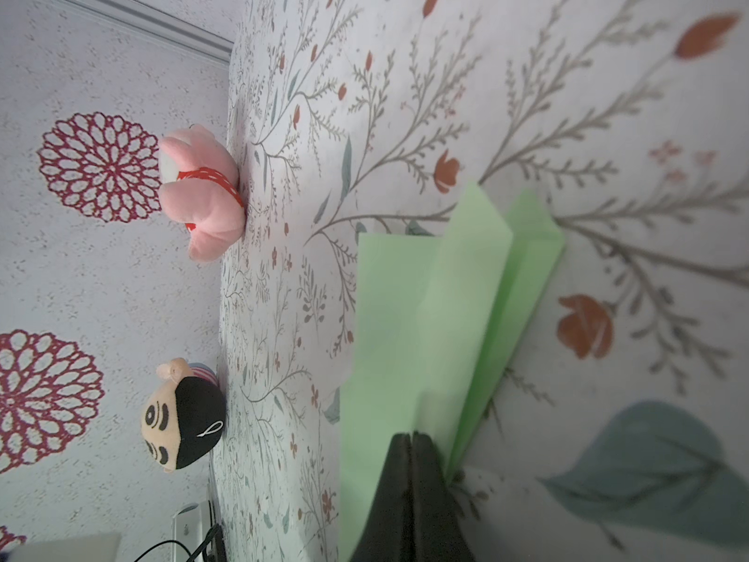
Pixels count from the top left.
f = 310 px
Query: Looking at this picture, how long is the pink plush (inches)?
Result: 6 inches
Query: How far does the floral table cover lie from the point of view of this shot (inches)?
Result: 2 inches
Query: Distance from camera: which is greater, the green paper located at 539,242 or the pink plush?
Result: the pink plush
